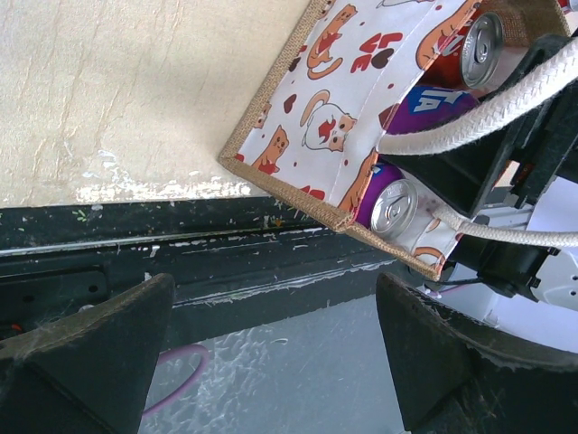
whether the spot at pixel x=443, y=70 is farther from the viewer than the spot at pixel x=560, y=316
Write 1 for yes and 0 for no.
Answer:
0
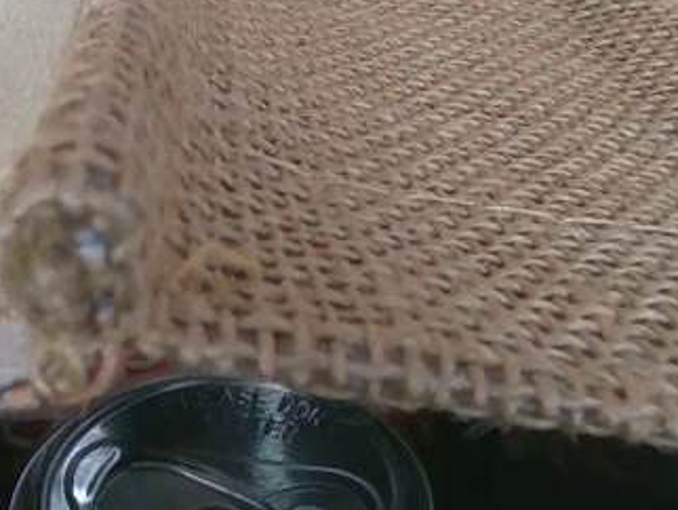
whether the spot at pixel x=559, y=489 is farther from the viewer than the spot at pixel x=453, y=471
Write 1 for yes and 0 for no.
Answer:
0
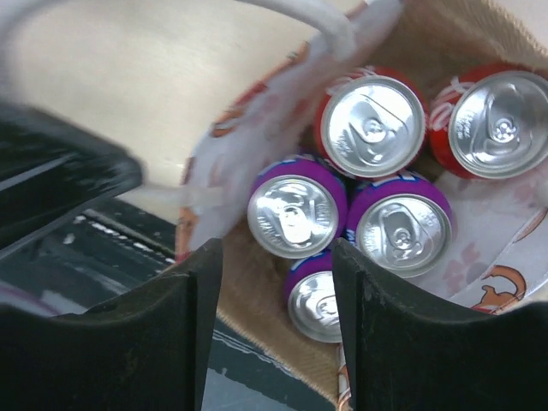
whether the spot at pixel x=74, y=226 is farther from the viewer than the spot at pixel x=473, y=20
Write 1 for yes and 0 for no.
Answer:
1
